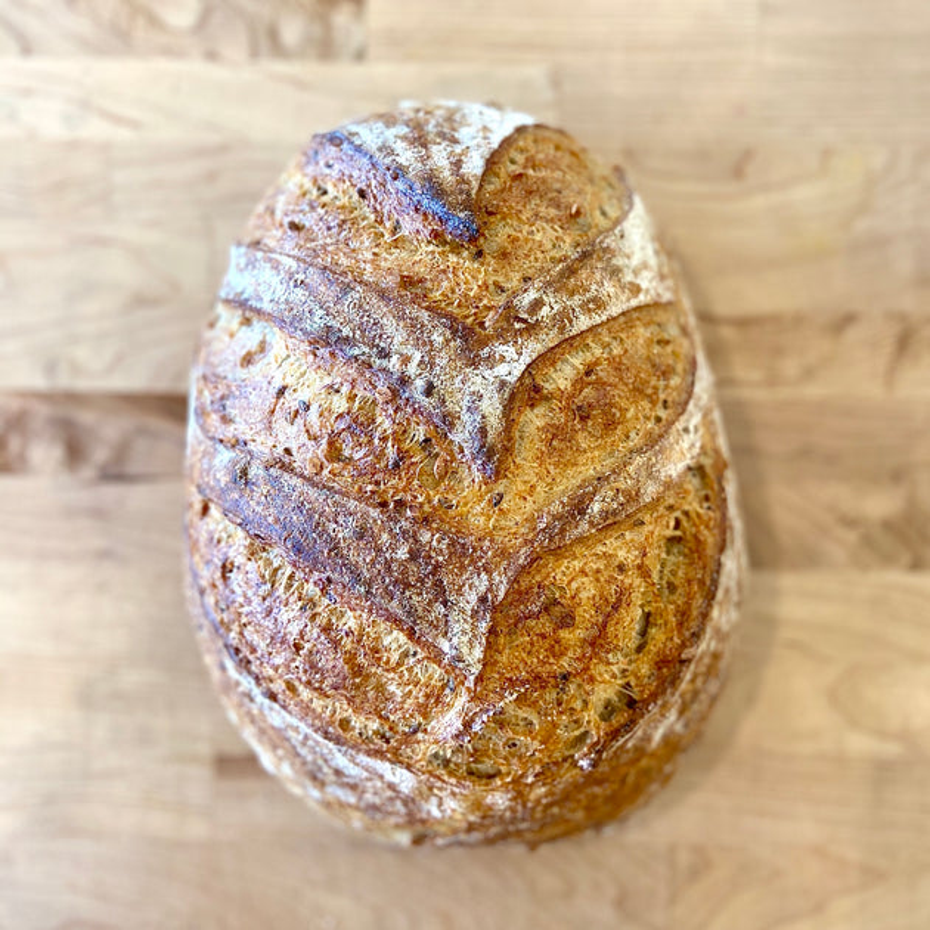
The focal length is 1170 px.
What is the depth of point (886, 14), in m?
0.496
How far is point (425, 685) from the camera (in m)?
0.375
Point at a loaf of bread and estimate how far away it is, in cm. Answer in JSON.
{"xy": [458, 481], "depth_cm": 37.3}
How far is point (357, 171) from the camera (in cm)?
39.8
